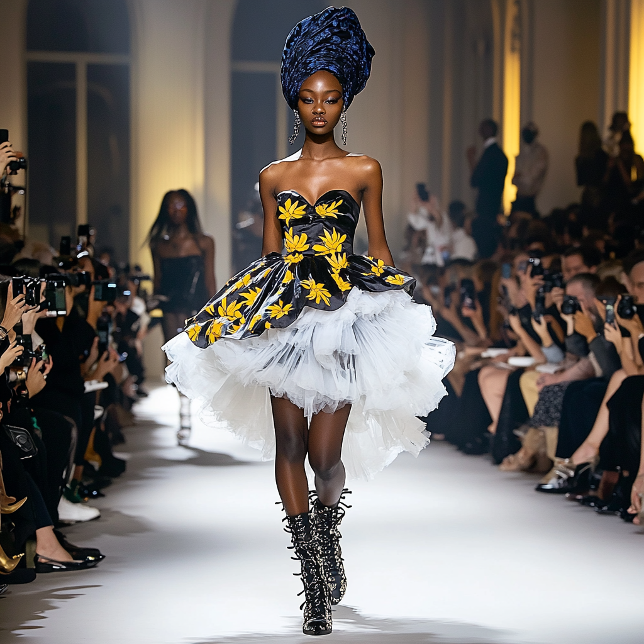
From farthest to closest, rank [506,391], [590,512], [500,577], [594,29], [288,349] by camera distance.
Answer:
[594,29], [506,391], [590,512], [500,577], [288,349]

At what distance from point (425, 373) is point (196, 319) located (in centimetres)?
63

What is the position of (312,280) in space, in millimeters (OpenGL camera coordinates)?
(-25, 107, -6102)

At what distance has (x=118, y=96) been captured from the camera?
23859mm

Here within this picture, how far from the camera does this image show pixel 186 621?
6.31 m

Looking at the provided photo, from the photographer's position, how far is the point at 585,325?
9.99 meters

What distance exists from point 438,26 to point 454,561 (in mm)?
17586

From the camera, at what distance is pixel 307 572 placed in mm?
6070

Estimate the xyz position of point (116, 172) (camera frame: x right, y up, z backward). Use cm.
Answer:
(-208, 152, -2402)

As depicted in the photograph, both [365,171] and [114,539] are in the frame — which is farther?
[114,539]

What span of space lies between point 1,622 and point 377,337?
1.25 m

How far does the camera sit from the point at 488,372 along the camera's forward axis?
478 inches

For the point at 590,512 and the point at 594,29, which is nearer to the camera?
the point at 590,512

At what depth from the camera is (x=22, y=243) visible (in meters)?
9.52

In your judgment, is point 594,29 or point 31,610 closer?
point 31,610

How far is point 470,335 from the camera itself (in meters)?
13.9

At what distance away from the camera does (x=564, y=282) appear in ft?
35.4

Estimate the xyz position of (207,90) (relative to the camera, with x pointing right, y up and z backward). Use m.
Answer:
(-1.15, 2.33, -23.83)

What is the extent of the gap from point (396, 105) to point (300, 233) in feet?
60.9

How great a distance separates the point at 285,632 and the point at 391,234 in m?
18.9

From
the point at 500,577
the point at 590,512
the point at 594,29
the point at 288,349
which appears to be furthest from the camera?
the point at 594,29

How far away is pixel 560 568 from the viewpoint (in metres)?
7.53

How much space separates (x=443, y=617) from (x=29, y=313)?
5.51 ft
